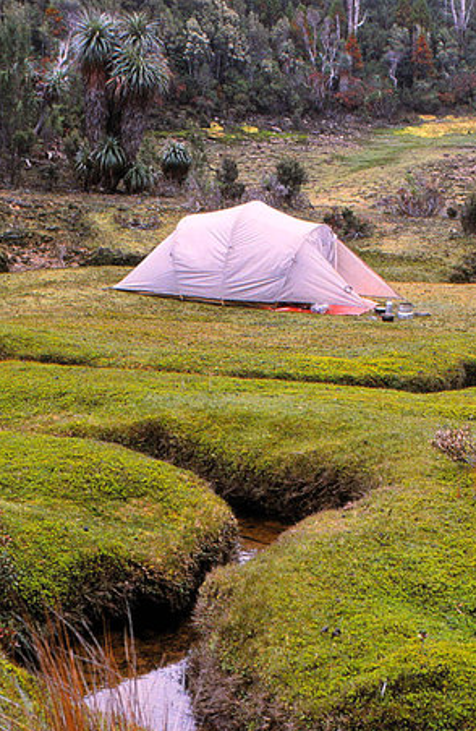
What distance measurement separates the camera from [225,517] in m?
9.52

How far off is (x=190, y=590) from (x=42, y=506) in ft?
5.12

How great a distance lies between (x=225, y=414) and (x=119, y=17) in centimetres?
5451

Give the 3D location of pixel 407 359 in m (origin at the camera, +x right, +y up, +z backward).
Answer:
(2.71, 0.11, -15.75)

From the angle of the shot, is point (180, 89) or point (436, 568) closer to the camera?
point (436, 568)

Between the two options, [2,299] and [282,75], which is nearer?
[2,299]

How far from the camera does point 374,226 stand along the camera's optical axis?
112 feet

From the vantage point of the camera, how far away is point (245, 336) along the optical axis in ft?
60.8

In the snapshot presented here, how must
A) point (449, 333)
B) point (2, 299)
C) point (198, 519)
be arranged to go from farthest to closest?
point (2, 299)
point (449, 333)
point (198, 519)

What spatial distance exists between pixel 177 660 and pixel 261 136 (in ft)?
171

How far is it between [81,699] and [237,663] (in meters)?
2.52

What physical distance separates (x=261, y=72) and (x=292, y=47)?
6077 millimetres

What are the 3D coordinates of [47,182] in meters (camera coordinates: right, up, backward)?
(-7.13, 6.86, -36.70)

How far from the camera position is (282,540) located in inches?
338

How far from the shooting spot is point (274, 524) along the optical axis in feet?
33.3

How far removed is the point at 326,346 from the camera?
17.5 m

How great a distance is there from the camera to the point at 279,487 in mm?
10359

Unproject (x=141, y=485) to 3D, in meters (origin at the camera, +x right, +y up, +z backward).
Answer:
(-0.95, -1.17, -9.66)

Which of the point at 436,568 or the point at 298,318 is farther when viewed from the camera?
the point at 298,318

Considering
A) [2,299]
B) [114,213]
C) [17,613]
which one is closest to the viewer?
[17,613]

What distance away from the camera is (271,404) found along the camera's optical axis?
480 inches

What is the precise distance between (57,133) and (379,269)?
18.7 metres

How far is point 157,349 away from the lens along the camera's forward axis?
16.5m
